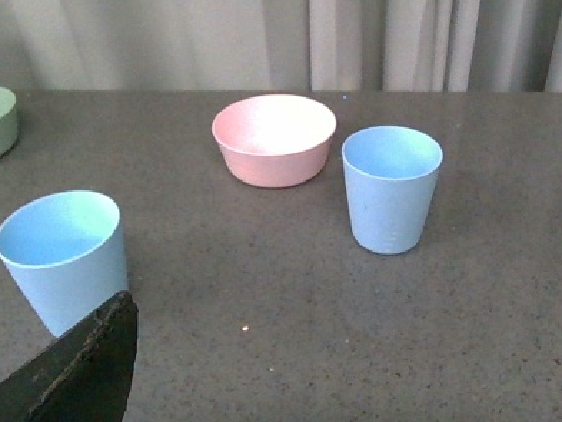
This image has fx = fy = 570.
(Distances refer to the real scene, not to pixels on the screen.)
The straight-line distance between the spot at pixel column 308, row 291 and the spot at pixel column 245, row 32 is 0.375 m.
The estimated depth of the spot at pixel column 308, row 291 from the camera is 0.432 m.
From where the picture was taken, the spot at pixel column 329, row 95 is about 0.706 m away.
